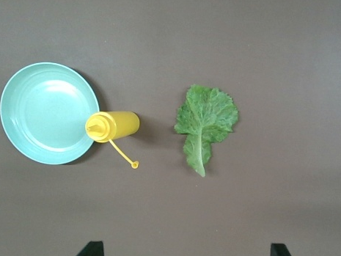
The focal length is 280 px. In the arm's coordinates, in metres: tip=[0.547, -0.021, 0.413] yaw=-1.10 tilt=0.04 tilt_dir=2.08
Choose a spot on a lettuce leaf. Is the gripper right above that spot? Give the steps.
Lettuce leaf: pixel (205, 120)
Spot straight below the gripper: (210, 152)
Gap right in the image ≈ -0.007 m
Gap up in the image ≈ 0.064 m
Image right, in the arm's axes = (cos(yaw), sin(yaw)) = (cos(-1.10), sin(-1.10)) = (0.454, -0.891)
Image up, in the arm's axes = (-sin(yaw), cos(yaw)) = (0.891, 0.454)
Move = gap right * image right + gap up * image up = -0.007 * (0.454, -0.891) + 0.064 * (0.891, 0.454) = (0.054, 0.035) m
Goal = tip + move = (0.547, -0.021) + (0.054, 0.035) = (0.601, 0.014) m
Length of the move = sqrt(0.054^2 + 0.035^2) = 0.064 m
Lined up (within 0.02 m)? 0.064 >= 0.02, so no
